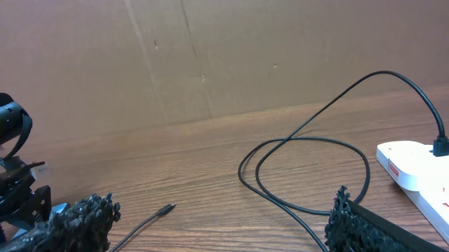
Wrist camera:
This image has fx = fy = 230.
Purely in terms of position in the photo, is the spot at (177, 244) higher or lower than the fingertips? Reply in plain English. In the photo, the spot at (177, 244) appears lower than the fingertips.
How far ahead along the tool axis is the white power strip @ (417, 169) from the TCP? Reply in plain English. It's 143 mm.
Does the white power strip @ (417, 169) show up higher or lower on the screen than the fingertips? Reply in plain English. The white power strip @ (417, 169) is higher in the camera image.
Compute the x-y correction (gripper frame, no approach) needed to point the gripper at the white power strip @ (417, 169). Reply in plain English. Go 221 mm right and 81 mm down.
